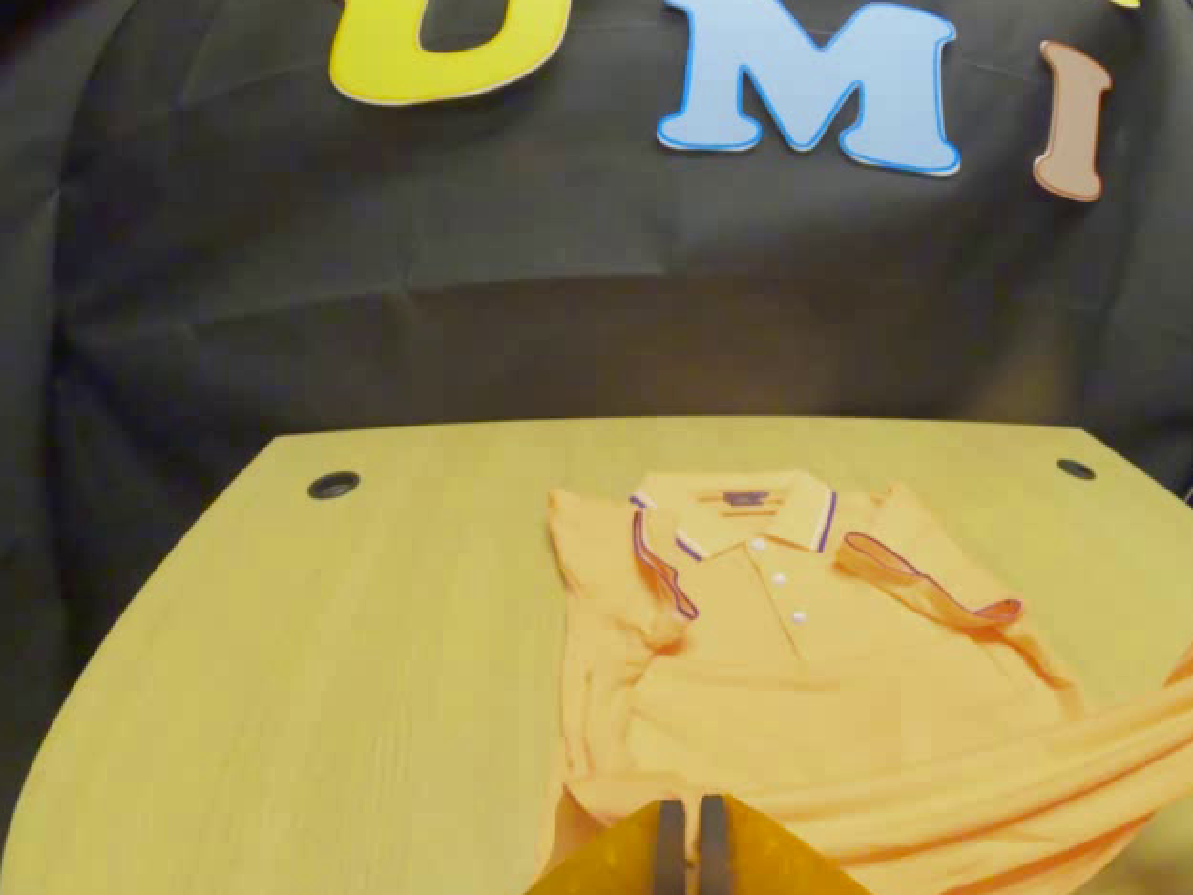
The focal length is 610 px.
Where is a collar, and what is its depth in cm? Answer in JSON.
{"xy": [775, 506], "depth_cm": 55.4}
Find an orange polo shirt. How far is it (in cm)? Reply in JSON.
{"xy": [810, 672], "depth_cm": 37.0}
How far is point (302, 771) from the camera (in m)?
0.278
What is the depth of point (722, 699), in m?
0.348
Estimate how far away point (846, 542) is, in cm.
45.5
